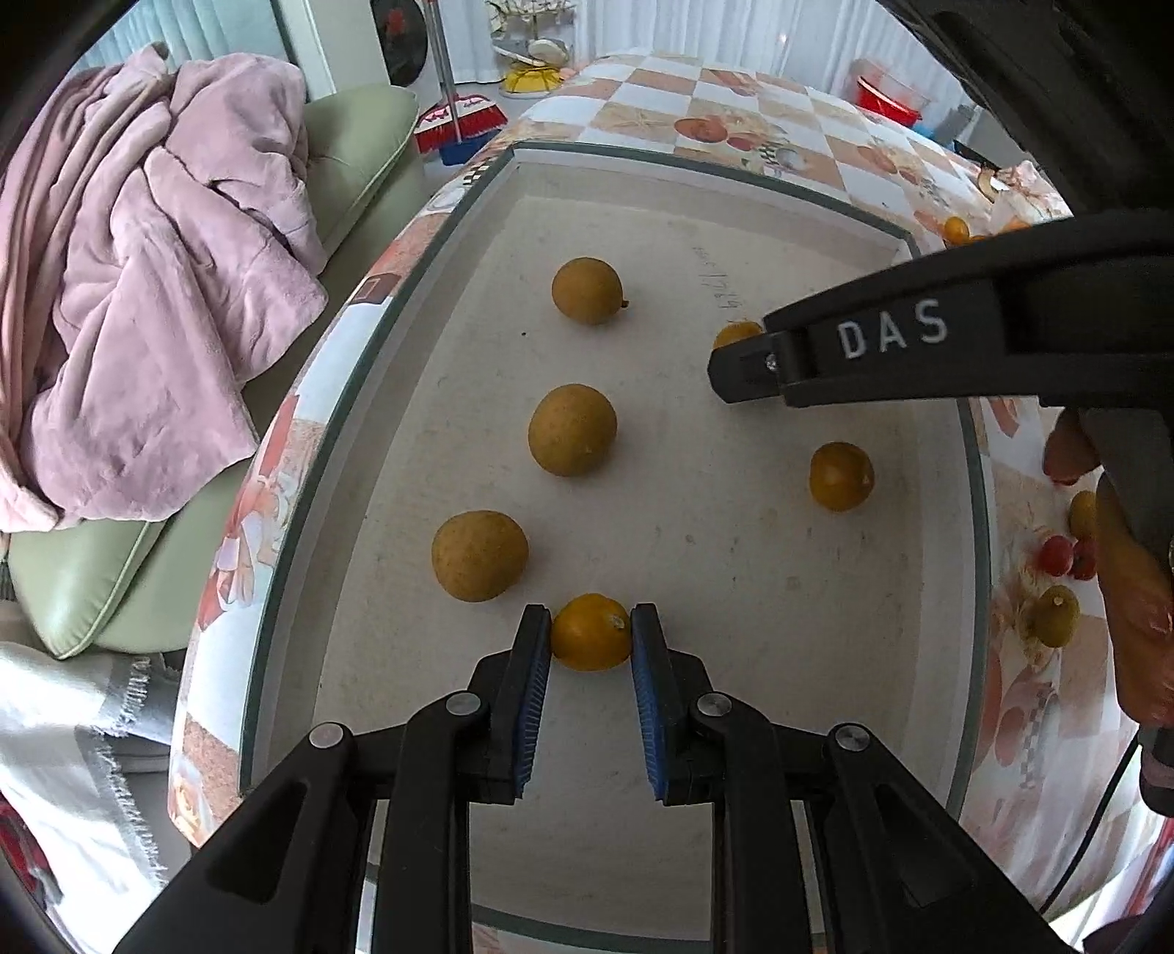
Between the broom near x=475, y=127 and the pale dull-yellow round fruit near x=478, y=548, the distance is 1542 mm.
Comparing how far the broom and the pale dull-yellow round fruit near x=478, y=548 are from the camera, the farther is the broom.
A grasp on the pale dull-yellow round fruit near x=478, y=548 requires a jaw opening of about 27 mm.
